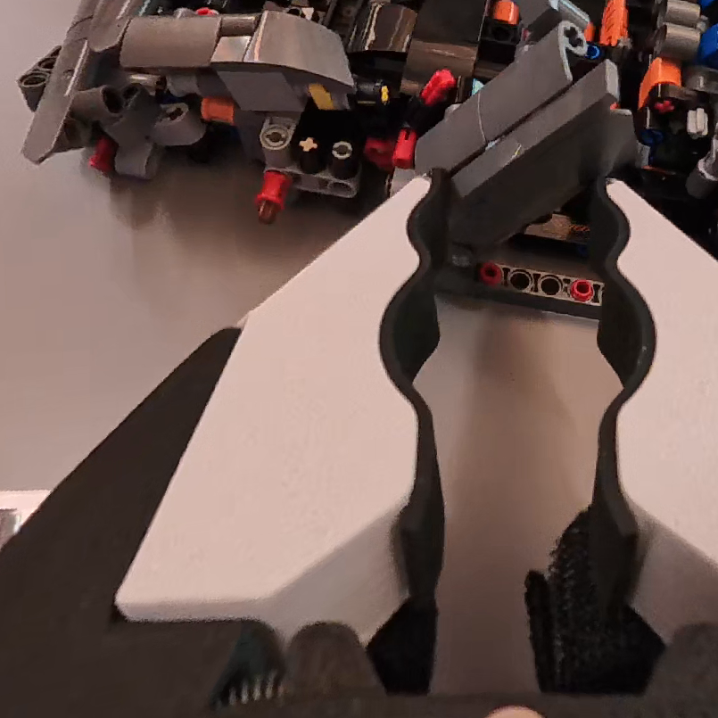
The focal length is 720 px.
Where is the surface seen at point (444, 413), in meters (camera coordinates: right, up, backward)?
(0.023, -0.012, -0.179)

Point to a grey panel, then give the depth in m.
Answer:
[522, 134], 0.130 m

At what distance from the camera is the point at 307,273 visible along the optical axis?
4.22 inches

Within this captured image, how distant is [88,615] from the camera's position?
72mm

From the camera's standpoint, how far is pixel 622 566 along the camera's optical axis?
72 millimetres

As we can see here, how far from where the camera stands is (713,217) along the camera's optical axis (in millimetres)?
155

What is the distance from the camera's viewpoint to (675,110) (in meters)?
0.147

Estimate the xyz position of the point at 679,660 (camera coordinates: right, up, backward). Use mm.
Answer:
(26, -24, -57)

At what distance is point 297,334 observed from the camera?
0.320ft

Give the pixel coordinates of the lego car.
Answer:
[591, 69]

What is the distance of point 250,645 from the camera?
0.226 feet

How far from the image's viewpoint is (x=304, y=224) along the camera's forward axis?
19.9cm
